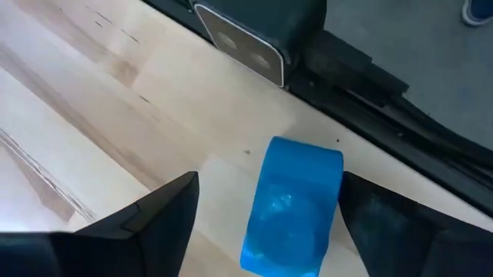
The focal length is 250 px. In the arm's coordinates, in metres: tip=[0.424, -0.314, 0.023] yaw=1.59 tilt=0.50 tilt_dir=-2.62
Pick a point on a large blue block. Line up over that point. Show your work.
Large blue block: pixel (293, 207)
Going straight down, the gripper lands at: (271, 184)
Error right in the image: about 0.011 m
Error up in the image: about -0.006 m
Image right, in the arm's axes = (cos(yaw), sin(yaw)) = (cos(1.59), sin(1.59)) = (-0.019, 1.000)
Image up, in the arm's axes = (-sin(yaw), cos(yaw)) = (-1.000, -0.019)
Move = error right * image right + error up * image up = 0.011 * (-0.019, 1.000) + (-0.006) * (-1.000, -0.019) = (0.006, 0.011) m
Target = tip + move = (0.424, -0.314) + (0.006, 0.011) = (0.430, -0.303) m
Distance to move = sqrt(0.006^2 + 0.011^2) = 0.013 m
Lined up before the move (within 0.02 m)? 0.013 < 0.02, so yes
